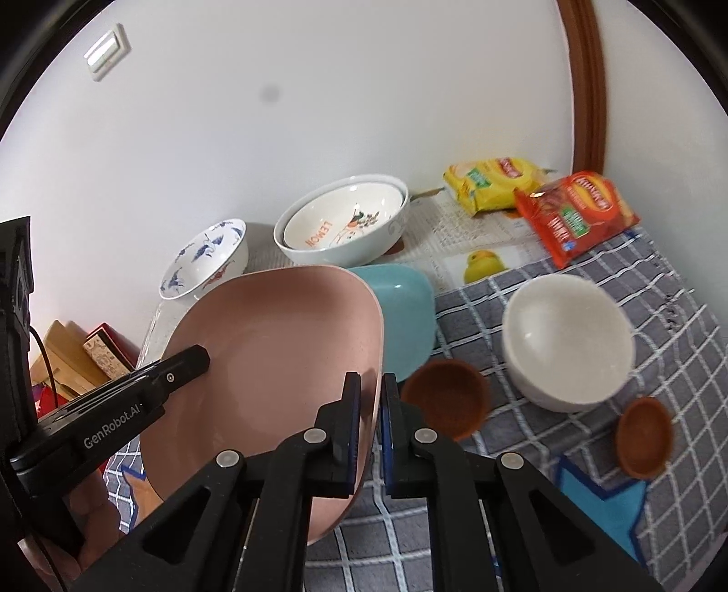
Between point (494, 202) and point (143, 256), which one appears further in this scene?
point (143, 256)

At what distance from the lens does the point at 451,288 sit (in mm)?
311

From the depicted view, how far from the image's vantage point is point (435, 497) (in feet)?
0.178

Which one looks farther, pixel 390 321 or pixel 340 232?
pixel 340 232

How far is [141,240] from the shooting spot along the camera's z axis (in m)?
0.425

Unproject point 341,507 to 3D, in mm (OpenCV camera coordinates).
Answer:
(-11, 78, 91)

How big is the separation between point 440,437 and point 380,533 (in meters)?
0.169

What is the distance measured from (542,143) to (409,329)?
493 mm

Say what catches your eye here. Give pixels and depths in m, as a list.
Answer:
- white bowl (568, 346): 0.210 m
- teal plate (399, 305): 0.307 m

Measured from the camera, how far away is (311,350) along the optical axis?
153mm

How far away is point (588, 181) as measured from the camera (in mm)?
273

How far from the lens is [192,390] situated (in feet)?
0.493

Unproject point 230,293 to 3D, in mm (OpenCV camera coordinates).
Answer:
(-92, -11, 167)

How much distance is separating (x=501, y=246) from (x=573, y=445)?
25.5 centimetres

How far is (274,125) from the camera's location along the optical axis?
355 mm

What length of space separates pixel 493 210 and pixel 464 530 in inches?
17.20

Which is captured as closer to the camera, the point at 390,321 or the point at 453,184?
the point at 390,321

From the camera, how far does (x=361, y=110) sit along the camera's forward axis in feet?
1.188
